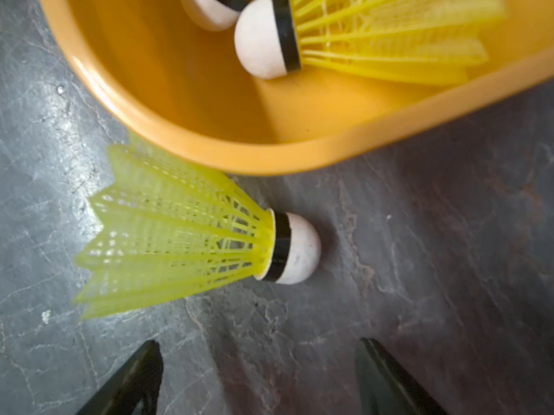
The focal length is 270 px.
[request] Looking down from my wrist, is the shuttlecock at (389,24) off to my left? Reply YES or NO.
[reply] NO
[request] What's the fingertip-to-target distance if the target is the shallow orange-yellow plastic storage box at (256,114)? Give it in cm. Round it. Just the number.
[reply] 9
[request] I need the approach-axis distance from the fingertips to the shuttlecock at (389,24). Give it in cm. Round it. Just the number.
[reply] 3
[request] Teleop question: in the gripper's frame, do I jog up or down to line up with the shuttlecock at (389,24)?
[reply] up
